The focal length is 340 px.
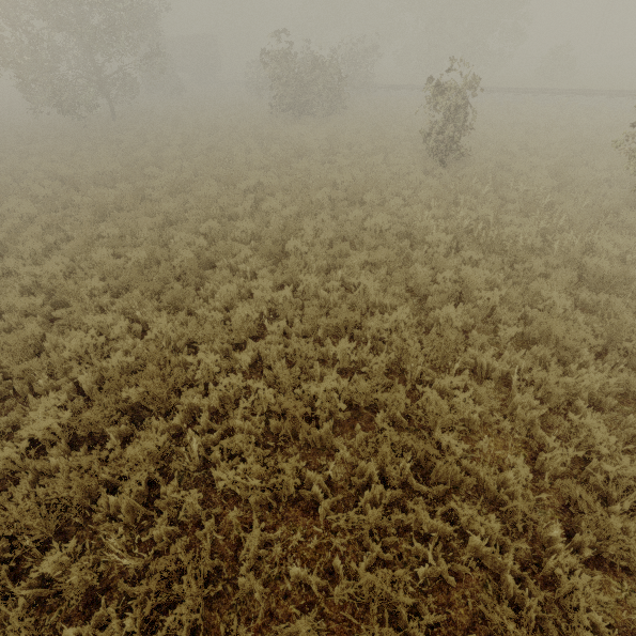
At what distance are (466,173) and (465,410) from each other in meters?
10.2

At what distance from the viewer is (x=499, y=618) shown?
298 centimetres

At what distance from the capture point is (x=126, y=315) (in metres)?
6.77

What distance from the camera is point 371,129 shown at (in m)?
17.7

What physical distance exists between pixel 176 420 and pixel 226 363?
132 cm

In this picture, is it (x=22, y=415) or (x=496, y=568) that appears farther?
(x=22, y=415)

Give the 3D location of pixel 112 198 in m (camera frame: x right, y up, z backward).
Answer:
(-7.18, 4.19, -11.70)

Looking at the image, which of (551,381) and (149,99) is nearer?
(551,381)

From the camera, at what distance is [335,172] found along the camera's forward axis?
13036 mm

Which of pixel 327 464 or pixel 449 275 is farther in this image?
pixel 449 275

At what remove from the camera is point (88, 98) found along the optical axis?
20576mm

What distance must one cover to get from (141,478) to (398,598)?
318 cm

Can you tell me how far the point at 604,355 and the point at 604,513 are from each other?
11.1 feet

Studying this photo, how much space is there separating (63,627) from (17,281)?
24.7 feet

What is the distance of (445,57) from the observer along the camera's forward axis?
3286cm

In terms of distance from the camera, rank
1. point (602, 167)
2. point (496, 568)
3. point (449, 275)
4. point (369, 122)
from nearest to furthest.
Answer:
point (496, 568) < point (449, 275) < point (602, 167) < point (369, 122)

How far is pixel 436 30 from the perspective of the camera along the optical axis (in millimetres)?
31094

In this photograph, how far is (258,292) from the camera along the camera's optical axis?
6.90 meters

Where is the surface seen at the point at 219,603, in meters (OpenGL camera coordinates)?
(-1.01, -2.90, -3.55)

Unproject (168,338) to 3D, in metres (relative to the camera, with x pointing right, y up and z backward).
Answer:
(-2.81, -0.37, -6.36)

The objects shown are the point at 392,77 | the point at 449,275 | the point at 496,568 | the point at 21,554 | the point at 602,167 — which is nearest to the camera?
the point at 496,568

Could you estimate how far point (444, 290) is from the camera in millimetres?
7137
